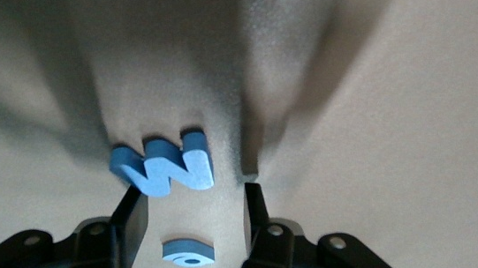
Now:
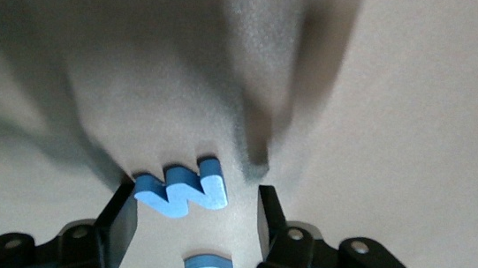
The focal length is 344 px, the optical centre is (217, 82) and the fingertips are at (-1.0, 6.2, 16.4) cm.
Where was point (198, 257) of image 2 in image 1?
[178, 242]
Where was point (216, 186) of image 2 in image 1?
[201, 163]
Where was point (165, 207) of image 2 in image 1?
[144, 184]
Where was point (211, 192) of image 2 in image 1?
[195, 170]
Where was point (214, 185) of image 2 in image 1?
[198, 162]
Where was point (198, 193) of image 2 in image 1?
[180, 170]
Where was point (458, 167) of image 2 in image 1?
[460, 170]
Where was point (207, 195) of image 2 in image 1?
[190, 173]
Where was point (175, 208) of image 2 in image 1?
[156, 186]
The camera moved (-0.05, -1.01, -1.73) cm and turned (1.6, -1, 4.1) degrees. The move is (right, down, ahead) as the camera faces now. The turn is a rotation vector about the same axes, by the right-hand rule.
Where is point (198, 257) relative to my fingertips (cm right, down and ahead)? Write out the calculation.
Same point in image 1: (178, 242)
Lens distortion: small
Corrected for the turn = (178, 242) rotated by (-1.6, 1, -4.1) degrees = (196, 256)
Parallax in x = 196 - 198 = -2 px, too small to triangulate
Depth by eye: about 22.6 cm
Right of the camera: about -1.3 cm
Down from the camera: about 11.7 cm
Offset = (right, down, depth) - fingertips = (-1.3, 11.7, 22.6) - (-1.0, 6.2, 16.4) = (-0.3, 5.5, 6.2) cm
Between the fingers? no
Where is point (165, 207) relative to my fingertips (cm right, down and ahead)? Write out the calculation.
Same point in image 1: (144, 184)
Lens distortion: small
Corrected for the turn = (144, 184) rotated by (-1.6, 1, -4.1) degrees = (157, 199)
Parallax in x = 157 - 165 = -8 px, too small to triangulate
Depth by eye: about 15.7 cm
Right of the camera = (x - centre x) * depth / focal length = (165 - 217) * 15.7 / 344 = -2.4 cm
Down from the camera = (y - centre y) * depth / focal length = (207 - 82) * 15.7 / 344 = 5.7 cm
Offset = (right, down, depth) - fingertips = (-2.4, 5.7, 15.7) - (-1.0, 6.2, 16.4) = (-1.4, -0.5, -0.7) cm
Between the fingers? yes
